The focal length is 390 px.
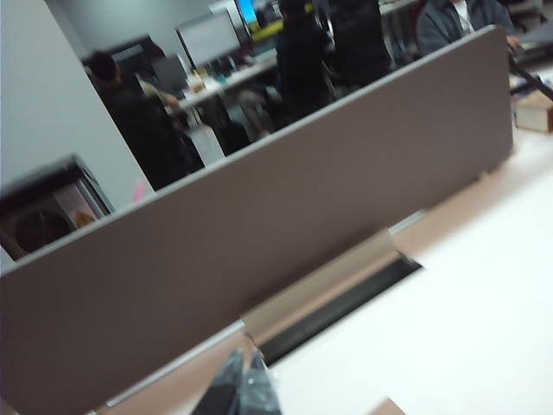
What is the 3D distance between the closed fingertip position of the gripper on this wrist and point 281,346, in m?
0.713

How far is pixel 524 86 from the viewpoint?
1210 mm

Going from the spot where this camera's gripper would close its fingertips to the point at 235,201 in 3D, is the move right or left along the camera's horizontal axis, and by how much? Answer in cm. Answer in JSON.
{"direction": "left", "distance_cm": 8.2}

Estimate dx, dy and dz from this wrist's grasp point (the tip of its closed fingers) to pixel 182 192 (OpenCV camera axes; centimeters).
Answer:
(-16.8, -6.6, 59.2)

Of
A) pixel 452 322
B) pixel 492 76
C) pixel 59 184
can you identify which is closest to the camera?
pixel 452 322

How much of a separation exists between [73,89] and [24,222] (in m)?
1.501

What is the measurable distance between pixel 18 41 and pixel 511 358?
8.064ft

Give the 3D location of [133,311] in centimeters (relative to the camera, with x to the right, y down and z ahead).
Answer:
(-27.8, 19.1, 72.9)

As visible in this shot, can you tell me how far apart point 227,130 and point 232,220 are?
3.387 meters

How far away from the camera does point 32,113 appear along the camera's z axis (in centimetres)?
207.4

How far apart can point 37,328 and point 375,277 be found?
64.2 cm

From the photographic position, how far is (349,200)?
0.849m

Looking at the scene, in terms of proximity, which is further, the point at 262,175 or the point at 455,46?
the point at 455,46

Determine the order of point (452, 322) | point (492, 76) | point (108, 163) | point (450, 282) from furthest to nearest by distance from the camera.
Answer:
point (108, 163)
point (492, 76)
point (450, 282)
point (452, 322)

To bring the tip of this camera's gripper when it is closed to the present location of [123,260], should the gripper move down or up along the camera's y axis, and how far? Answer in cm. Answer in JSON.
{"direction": "down", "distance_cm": 5.3}

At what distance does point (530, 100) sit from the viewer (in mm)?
1138

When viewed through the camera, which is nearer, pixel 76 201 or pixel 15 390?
pixel 15 390

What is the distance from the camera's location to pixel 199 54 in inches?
159.58

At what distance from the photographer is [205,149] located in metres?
3.727

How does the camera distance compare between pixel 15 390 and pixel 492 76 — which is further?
pixel 492 76

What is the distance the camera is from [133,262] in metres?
0.695

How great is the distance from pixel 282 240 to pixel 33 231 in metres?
0.672

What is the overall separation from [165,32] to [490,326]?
476.7 cm

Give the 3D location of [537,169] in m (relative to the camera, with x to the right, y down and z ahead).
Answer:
(0.626, -0.096, 0.976)

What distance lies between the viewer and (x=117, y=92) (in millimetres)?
2922

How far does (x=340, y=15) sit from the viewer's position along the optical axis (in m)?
2.916

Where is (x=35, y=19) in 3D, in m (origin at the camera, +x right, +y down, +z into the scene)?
(-1.301, -0.992, 2.053)
